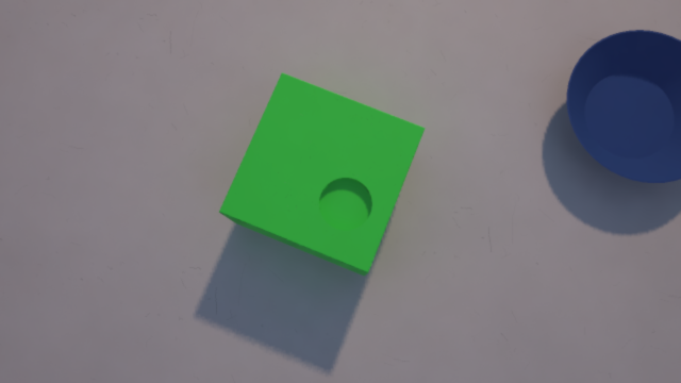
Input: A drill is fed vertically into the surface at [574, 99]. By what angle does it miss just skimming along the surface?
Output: 42 deg
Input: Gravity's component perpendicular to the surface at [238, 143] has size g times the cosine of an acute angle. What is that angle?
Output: 0 deg
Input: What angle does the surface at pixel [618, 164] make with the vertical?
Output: 43 deg
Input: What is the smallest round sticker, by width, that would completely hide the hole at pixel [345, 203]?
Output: 2.8cm
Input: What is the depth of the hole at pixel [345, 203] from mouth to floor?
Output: 0.5cm
